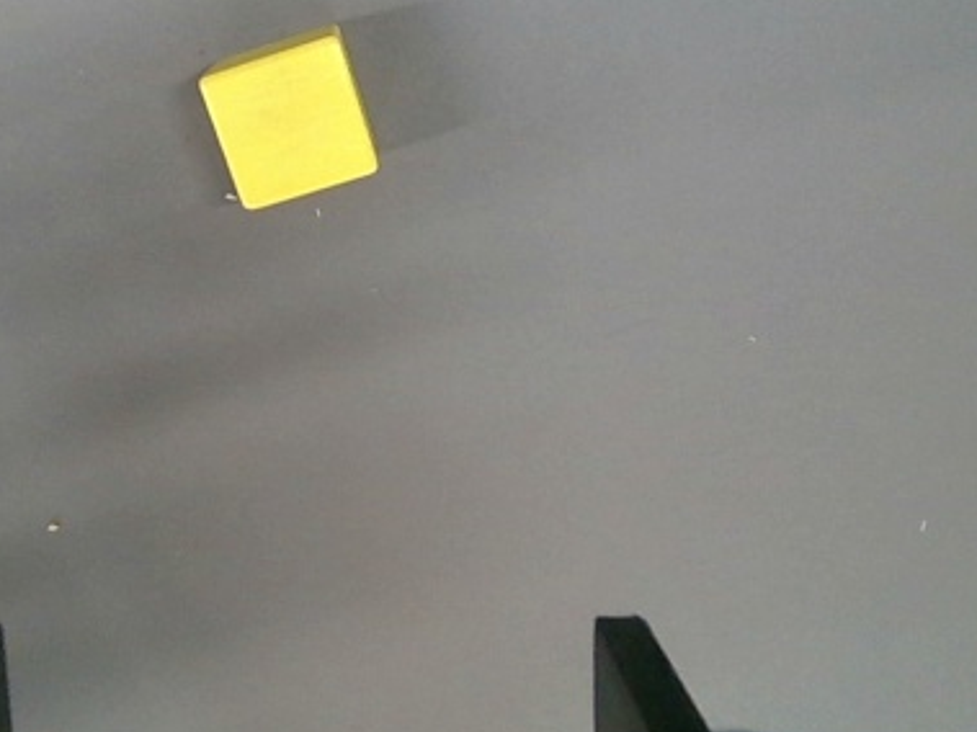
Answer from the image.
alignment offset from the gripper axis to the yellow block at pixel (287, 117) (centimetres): left 1, up 9
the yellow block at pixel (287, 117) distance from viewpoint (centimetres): 34
